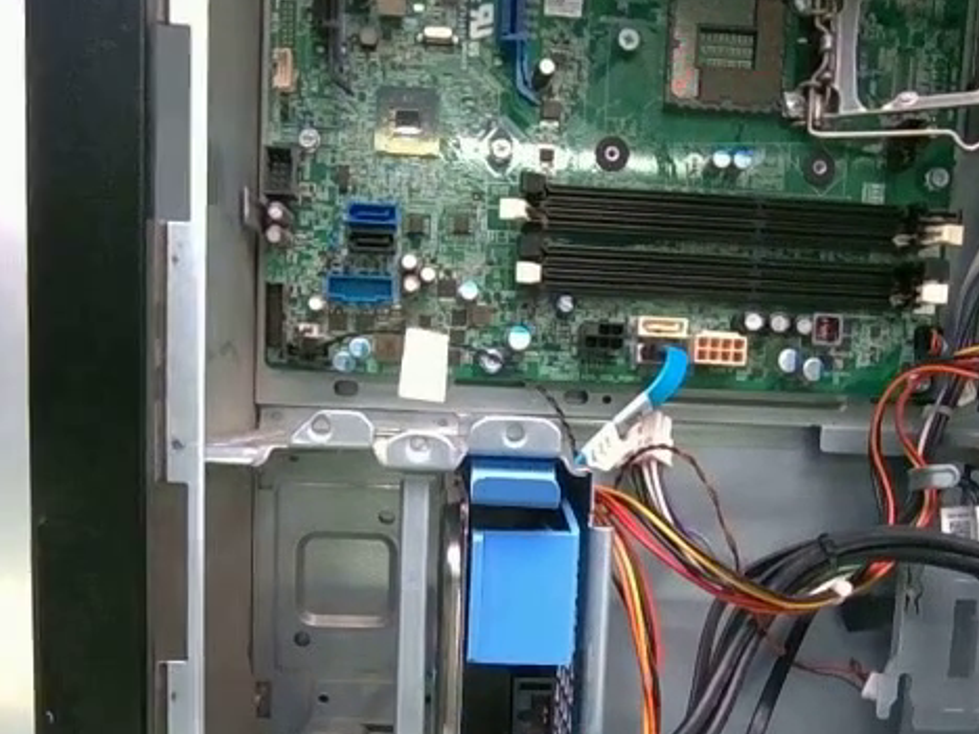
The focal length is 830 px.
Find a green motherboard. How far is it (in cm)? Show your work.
Location: (553, 168)
Edges: (264, 170), (950, 185)
Size in the image = √((950 - 264)² + (185 - 170)²) = 686 px
Actual size ≈ 24.6 cm
Depth = focal length × actual size / size in the image = 830 × 24.6 / 686 = 29.8 cm
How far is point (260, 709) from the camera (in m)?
0.317
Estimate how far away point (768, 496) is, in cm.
32.2
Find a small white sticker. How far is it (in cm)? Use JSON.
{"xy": [423, 379], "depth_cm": 24.1}
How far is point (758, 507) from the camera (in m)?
0.322
